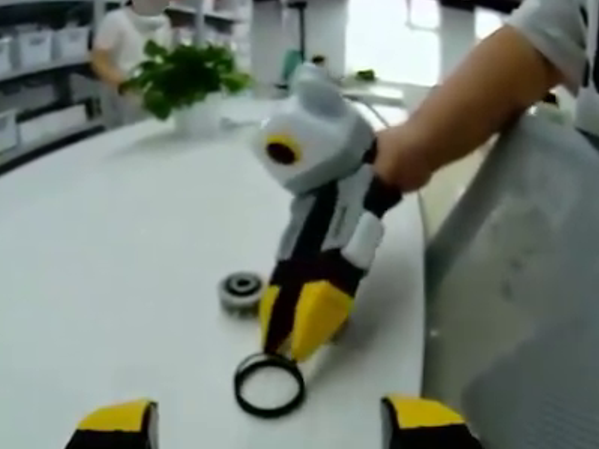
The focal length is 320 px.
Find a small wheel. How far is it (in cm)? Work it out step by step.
Position in the image: (243, 287)
Edges: (240, 272), (240, 314)
Size in the image = 314 - 272 = 42 px
Physical size ≈ 3.6 cm
Distance = focal length · physical size / size in the image = 320 · 3.6 / 42 = 27.4 cm
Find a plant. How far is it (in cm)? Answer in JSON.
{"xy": [173, 80], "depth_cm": 74.3}
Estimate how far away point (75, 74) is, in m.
2.149
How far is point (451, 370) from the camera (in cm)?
22.7
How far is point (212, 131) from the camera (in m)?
0.882
